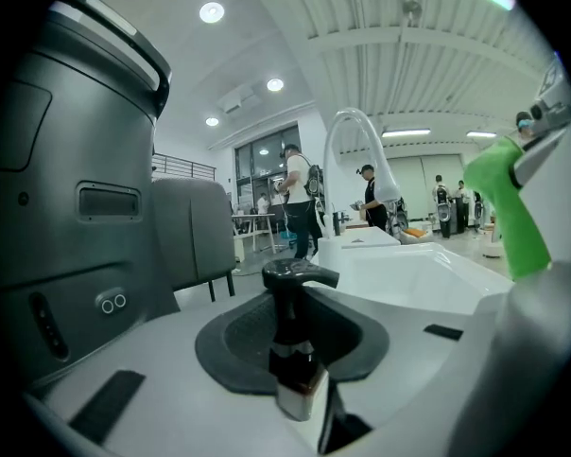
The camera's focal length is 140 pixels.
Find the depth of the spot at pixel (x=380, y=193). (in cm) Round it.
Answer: 13 cm
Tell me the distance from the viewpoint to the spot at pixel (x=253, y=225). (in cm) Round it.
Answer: 258 cm
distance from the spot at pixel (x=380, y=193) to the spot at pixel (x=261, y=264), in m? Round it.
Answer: 2.06 m
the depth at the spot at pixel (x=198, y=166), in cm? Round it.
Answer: 497 cm
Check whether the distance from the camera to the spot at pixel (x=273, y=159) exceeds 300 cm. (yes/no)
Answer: yes
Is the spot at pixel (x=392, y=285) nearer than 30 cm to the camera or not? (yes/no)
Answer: no
